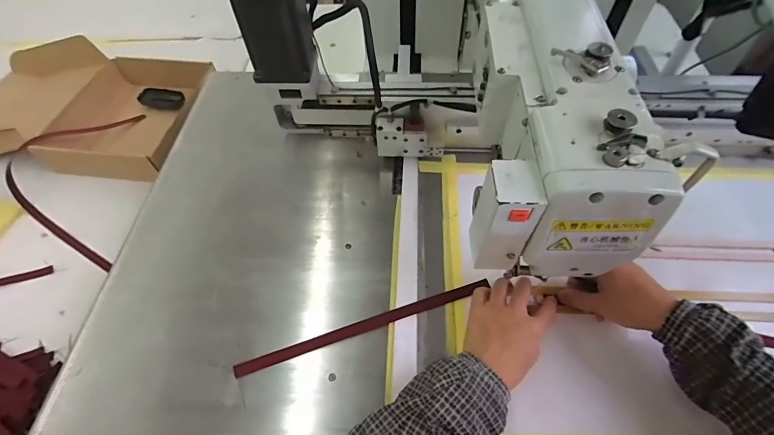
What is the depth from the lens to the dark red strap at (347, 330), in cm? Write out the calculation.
Edge pixels: (234, 373), (488, 281)
Actual span across the line of sight: about 36.2 cm
Apparent span = sqrt((488 - 234)^2 + (373 - 281)^2) = 270 px
Focal length: about 390 px
Depth = focal length * actual span / apparent span = 390 * 36.2 / 270 = 52.3 cm
